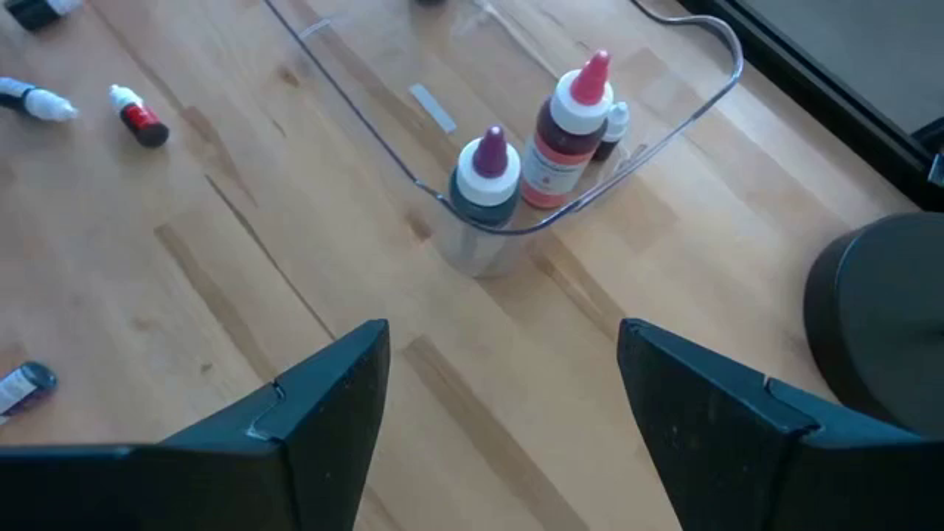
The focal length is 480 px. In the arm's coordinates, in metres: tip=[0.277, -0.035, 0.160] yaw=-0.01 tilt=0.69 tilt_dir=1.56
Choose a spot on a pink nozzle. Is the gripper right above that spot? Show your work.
Pink nozzle: at (587, 86)
Where the gripper would land: (486, 397)
Gap right in the picture ≈ 0.033 m
Gap up in the picture ≈ 0.101 m
Picture right, in the arm's axes = (cos(yaw), sin(yaw)) = (cos(-0.01), sin(-0.01)) = (1.000, -0.010)
Picture up, in the arm's axes = (-sin(yaw), cos(yaw)) = (0.010, 1.000)
Move = gap right * picture right + gap up * picture up = 0.033 * (1.000, -0.010) + 0.101 * (0.010, 1.000) = (0.034, 0.101) m
New position = tip + move = (0.277, -0.035) + (0.034, 0.101) = (0.311, 0.066) m
Distance to move = sqrt(0.034^2 + 0.101^2) = 0.107 m
Lined up (within 0.02 m)? 0.107 >= 0.02, so no
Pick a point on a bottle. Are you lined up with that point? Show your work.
Bottle: at (571, 117)
Where the gripper would land: (486, 397)
Gap right in the picture ≈ 0.028 m
Gap up in the picture ≈ 0.094 m
Picture right, in the arm's axes = (cos(yaw), sin(yaw)) = (cos(-0.01), sin(-0.01)) = (1.000, -0.010)
Picture up, in the arm's axes = (-sin(yaw), cos(yaw)) = (0.010, 1.000)
Move = gap right * picture right + gap up * picture up = 0.028 * (1.000, -0.010) + 0.094 * (0.010, 1.000) = (0.029, 0.094) m
New position = tip + move = (0.277, -0.035) + (0.029, 0.094) = (0.306, 0.059) m
Distance to move = sqrt(0.029^2 + 0.094^2) = 0.098 m
Lined up (within 0.02 m)? 0.098 >= 0.02, so no
